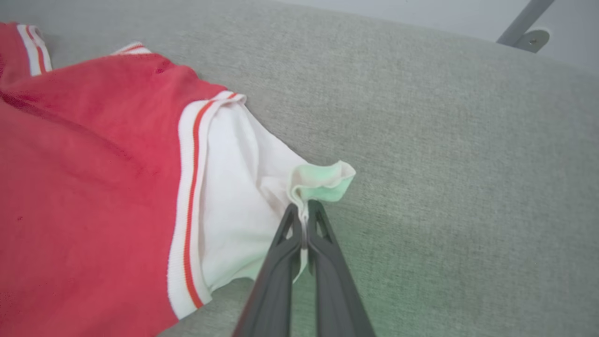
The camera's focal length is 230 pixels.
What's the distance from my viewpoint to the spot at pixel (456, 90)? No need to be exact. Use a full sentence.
In this image, the depth of the spot at pixel (456, 90) is roughly 19 centimeters.

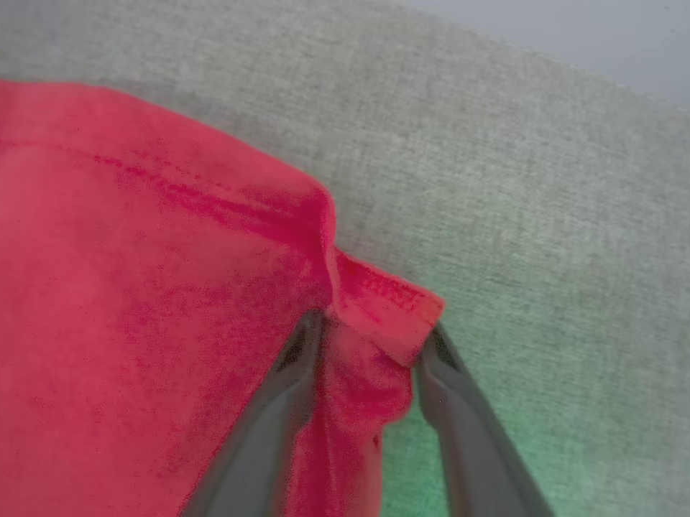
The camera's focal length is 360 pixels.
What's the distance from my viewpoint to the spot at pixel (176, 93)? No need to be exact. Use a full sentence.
In this image, the depth of the spot at pixel (176, 93) is roughly 11 centimeters.

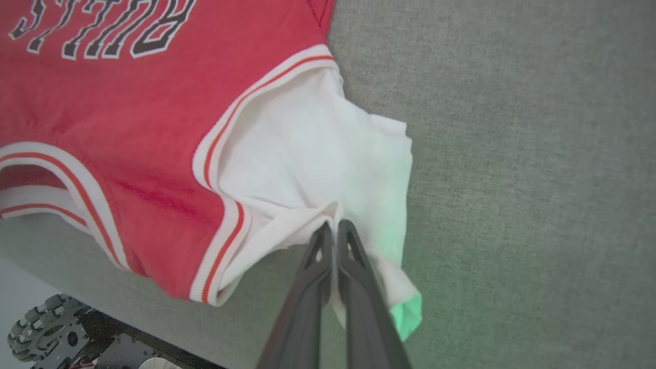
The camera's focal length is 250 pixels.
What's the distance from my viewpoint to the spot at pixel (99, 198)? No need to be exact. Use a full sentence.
In this image, the depth of the spot at pixel (99, 198) is roughly 15 centimeters.

